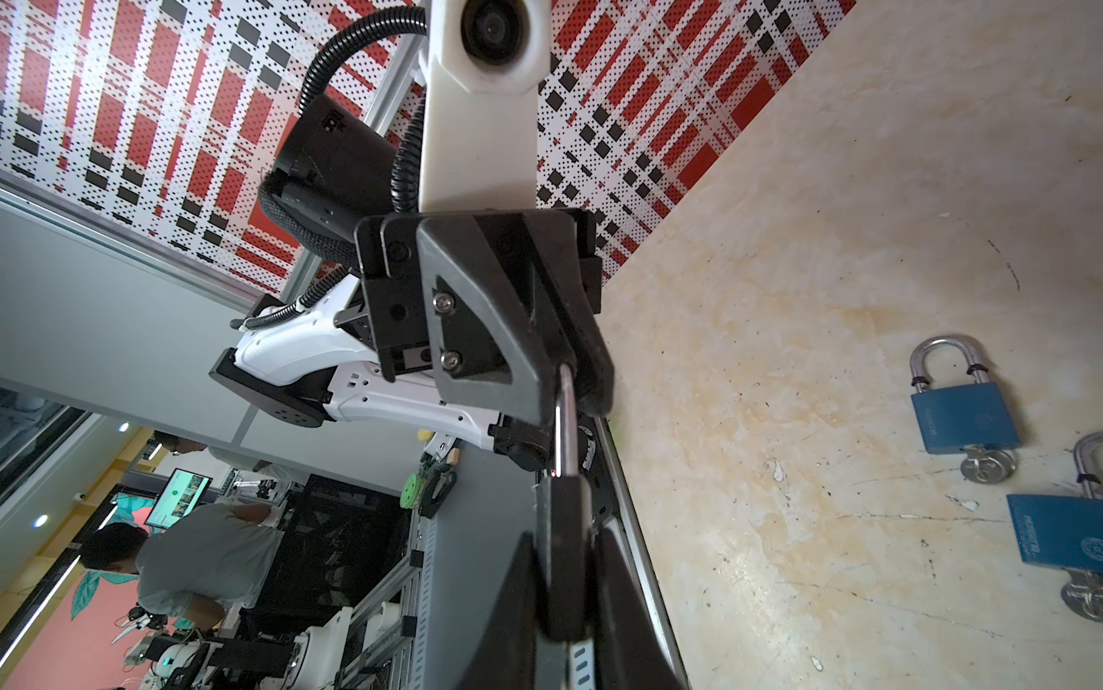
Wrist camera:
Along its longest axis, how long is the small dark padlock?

8.5 centimetres

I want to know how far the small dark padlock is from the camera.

25.5 centimetres

